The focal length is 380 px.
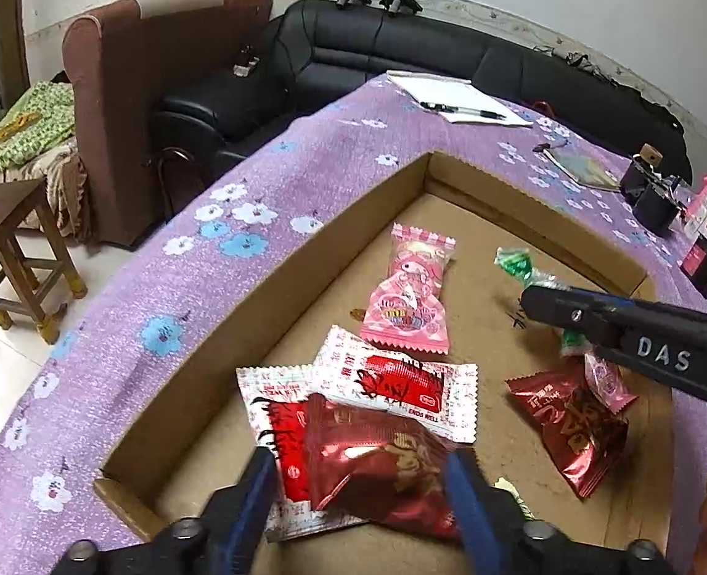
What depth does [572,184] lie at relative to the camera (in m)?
0.42

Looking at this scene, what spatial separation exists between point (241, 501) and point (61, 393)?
0.12 m

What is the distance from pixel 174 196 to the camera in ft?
4.14

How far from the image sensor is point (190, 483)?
0.410ft

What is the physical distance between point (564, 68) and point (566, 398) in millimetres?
1566

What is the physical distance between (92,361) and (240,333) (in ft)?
0.27

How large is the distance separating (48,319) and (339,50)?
4.639 feet

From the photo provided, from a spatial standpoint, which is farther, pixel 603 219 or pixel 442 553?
pixel 603 219

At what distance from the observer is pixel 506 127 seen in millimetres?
511

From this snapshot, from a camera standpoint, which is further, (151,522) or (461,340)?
(461,340)

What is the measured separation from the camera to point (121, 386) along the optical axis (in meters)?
0.14

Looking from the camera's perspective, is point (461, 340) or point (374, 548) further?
point (461, 340)

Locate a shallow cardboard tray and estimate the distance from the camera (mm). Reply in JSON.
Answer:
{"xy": [269, 300], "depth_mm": 165}

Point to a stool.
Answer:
[16,251]

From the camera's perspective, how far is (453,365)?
174 millimetres

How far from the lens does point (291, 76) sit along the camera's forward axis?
53.05 inches

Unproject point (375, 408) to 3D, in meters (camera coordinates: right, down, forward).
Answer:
(0.009, 0.048, 0.145)

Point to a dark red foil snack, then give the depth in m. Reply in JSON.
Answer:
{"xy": [380, 467], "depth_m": 0.115}

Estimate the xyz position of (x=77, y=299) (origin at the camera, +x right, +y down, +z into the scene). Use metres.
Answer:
(-0.991, -0.005, 1.103)

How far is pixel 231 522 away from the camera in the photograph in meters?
0.07
